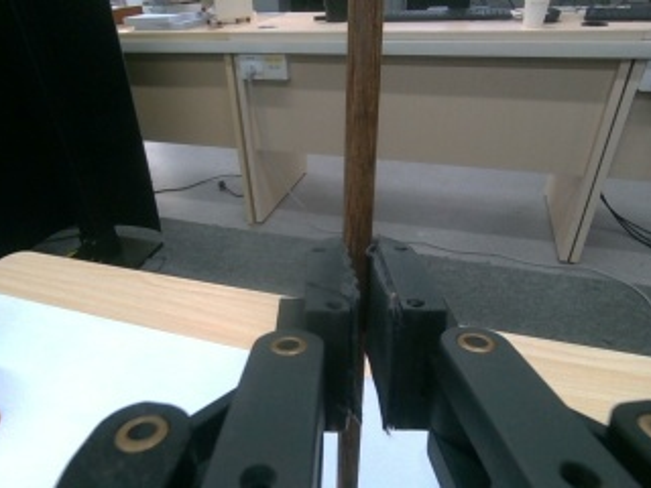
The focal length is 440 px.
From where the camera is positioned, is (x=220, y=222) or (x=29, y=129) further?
(x=220, y=222)

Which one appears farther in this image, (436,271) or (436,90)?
(436,271)

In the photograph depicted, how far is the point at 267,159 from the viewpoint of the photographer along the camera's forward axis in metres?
1.867

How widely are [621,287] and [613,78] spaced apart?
26.15 inches

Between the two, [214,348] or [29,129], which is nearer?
[214,348]

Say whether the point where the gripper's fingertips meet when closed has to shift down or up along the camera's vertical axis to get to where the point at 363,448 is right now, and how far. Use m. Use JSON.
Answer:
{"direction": "down", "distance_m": 0.128}

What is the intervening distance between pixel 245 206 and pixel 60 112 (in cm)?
87.3

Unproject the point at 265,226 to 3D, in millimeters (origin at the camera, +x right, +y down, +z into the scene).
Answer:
(-255, -73, 1869)

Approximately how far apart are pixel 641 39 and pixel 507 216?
0.842 meters

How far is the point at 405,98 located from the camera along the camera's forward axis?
1.432 m

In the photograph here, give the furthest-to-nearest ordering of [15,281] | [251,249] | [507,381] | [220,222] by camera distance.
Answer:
1. [220,222]
2. [251,249]
3. [15,281]
4. [507,381]

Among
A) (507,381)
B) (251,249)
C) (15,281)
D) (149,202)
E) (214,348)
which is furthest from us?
(251,249)

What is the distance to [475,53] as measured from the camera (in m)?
1.277

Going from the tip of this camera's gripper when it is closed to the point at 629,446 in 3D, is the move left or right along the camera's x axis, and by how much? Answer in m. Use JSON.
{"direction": "right", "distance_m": 0.031}

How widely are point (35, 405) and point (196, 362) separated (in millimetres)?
121

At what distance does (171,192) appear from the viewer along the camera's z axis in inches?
86.41

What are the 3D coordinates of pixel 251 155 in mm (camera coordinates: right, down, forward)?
(-290, -345, 1720)

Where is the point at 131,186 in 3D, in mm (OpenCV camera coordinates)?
(-650, -194, 1460)

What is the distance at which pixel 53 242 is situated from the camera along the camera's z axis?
1.571 metres

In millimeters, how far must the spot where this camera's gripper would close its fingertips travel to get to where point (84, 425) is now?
296

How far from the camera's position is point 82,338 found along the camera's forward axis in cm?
38.9

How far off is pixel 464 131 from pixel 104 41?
3.622ft

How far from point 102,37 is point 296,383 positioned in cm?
141.9

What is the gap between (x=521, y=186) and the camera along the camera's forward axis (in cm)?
211.9

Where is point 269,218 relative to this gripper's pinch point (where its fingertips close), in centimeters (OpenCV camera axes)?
(-25.0, -11.7, 181.2)

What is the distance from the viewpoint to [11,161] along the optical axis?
1261 millimetres

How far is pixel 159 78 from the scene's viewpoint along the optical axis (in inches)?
65.25
